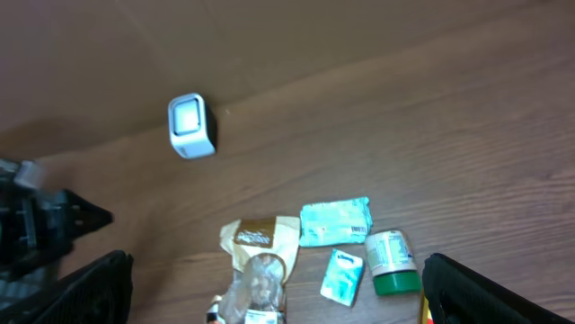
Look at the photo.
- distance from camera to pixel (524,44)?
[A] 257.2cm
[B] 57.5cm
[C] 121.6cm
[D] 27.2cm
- [B]
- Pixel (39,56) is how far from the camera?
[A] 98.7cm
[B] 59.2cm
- [B]
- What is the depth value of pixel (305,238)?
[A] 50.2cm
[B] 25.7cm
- [A]
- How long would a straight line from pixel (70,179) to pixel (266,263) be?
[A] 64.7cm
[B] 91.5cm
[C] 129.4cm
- [A]
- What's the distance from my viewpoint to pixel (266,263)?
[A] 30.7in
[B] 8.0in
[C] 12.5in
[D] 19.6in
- [D]
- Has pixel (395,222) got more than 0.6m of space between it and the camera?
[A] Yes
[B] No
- [B]
